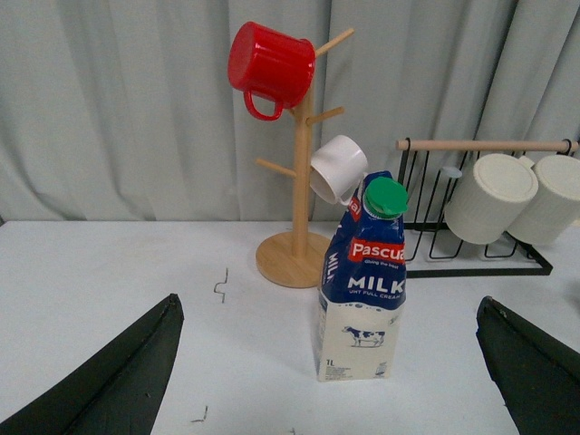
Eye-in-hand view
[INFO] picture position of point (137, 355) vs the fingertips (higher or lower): Lower
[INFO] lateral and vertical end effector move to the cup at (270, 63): Left by 2.7 cm / up by 2.8 cm
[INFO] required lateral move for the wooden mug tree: Left
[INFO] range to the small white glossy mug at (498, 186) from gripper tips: 40.0 cm
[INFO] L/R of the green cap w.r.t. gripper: Right
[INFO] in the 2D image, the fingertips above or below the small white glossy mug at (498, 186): Below
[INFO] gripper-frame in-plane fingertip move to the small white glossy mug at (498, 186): Right by 23.5 cm / down by 10.3 cm
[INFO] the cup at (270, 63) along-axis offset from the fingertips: 30.3 cm
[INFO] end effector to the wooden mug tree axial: 35.1 cm
